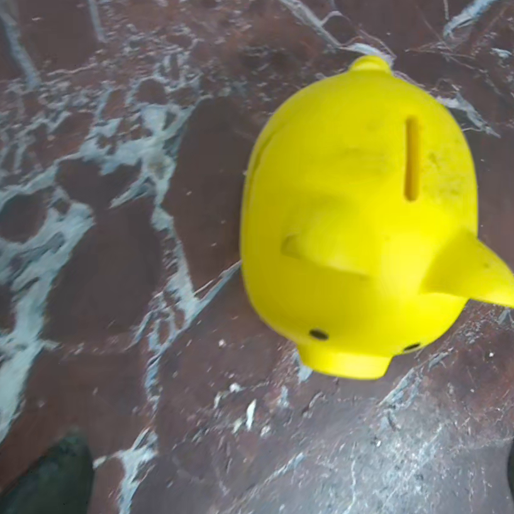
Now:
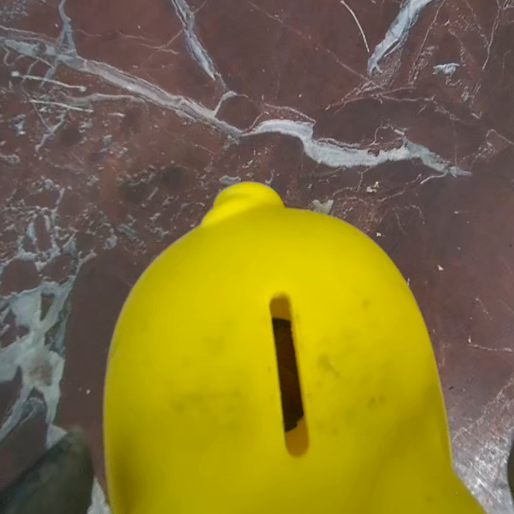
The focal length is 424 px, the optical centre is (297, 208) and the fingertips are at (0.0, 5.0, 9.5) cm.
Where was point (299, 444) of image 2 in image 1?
[412, 194]
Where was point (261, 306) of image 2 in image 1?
[400, 116]
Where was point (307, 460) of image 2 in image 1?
[414, 204]
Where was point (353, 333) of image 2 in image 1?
[449, 151]
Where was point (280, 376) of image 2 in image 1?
[407, 155]
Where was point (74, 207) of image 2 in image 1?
[202, 56]
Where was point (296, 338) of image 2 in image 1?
[419, 139]
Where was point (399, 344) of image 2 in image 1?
[467, 175]
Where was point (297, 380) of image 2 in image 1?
[416, 161]
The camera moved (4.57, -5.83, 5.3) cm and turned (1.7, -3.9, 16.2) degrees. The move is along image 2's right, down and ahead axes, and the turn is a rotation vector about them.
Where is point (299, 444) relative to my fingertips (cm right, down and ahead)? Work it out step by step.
Match in image 1: (412, 194)
Lens distortion: small
Without the rotation = (412, 194) rotated by (-1.7, 3.9, -16.2) degrees = (436, 170)
Parallax in y = 170 - 444 = -274 px
Pixels from centre = 170 - 208 = -38 px
Depth = (focal length * move down - pixels from centre * move ahead) / parallax = (424 * (-5.83) - (-38) * 5.3) / (-274) = (-2471.92 - (-201.4)) / (-274) = -2270.52 / (-274) = 8.3 cm
Right of the camera ~ 0.0 cm
Down from the camera ~ 4.3 cm
From the fingertips = (right, down, depth) - fingertips = (0.0, 4.3, 8.3) - (0.0, 5.0, 9.5) = (0.0, -0.7, -1.2) cm
Between the fingers? maybe
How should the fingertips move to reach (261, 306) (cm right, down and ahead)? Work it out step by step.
Match in image 1: (400, 116)
Lens distortion: small
Without the rotation = (400, 116) rotated by (-1.7, 3.9, -16.2) degrees = (401, 98)
Parallax in y = 98 - 306 = -208 px
Pixels from centre = 98 - 208 = -110 px
Depth = (focal length * move down - pixels from centre * move ahead) / parallax = (424 * (-5.83) - (-110) * 5.3) / (-208) = (-2471.92 - (-583)) / (-208) = -1888.92 / (-208) = 9.1 cm
Right of the camera = (x - centre x) * depth / focal length = (261 - 297) * 9.1 / 424 = -0.8 cm
Down from the camera = (y - centre y) * depth / focal length = (306 - 208) * 9.1 / 424 = 2.1 cm
From the fingertips = (right, down, depth) - fingertips = (-0.8, 2.1, 9.1) - (0.0, 5.0, 9.5) = (-0.8, -2.9, -0.4) cm
Between the fingers? no
